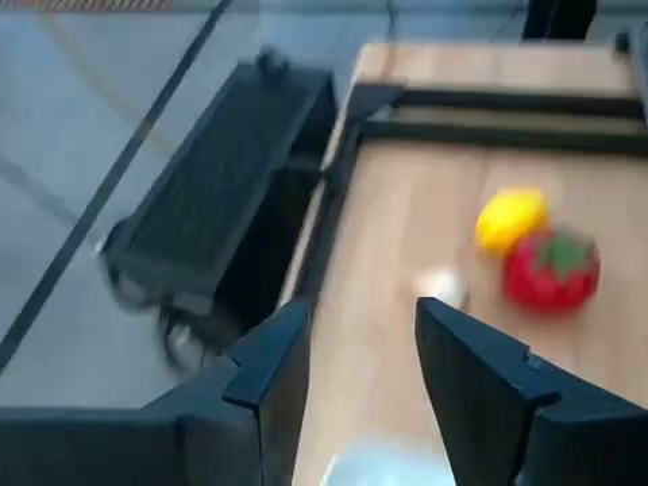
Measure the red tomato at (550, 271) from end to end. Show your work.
True size: about 5.7 cm
Opposite edges: (550, 230), (550, 311)
Size in pixels = 311 - 230 = 81 px
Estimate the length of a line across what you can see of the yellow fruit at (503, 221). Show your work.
True size: about 5.9 cm
Opposite edges: (477, 240), (542, 194)
Size in pixels = sqrt((542 - 477)^2 + (240 - 194)^2) = 80 px
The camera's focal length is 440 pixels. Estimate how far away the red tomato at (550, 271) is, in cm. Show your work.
Depth = focal length * true size / size in pixels = 440 * 5.7 / 81 = 31.0 cm
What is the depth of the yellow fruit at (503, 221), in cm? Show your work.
Depth = focal length * true size / size in pixels = 440 * 5.9 / 80 = 32.5 cm
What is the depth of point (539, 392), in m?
0.061
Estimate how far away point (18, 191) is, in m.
1.708
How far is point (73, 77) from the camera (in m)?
2.062
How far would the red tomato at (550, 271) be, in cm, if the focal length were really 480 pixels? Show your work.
Depth = focal length * true size / size in pixels = 480 * 5.7 / 81 = 33.8 cm
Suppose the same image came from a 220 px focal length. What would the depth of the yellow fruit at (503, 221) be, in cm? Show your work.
Depth = focal length * true size / size in pixels = 220 * 5.9 / 80 = 16.2 cm
